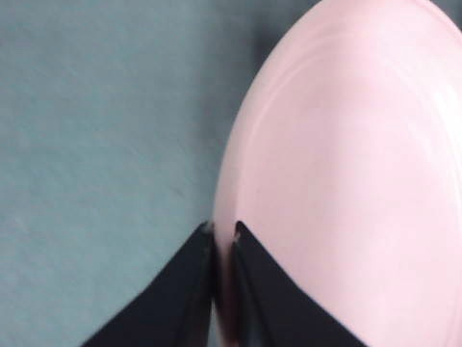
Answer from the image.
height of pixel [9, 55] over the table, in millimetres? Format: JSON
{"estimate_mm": 0}
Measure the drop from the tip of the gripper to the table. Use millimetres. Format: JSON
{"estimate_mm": 282}
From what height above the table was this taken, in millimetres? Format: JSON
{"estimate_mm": 408}
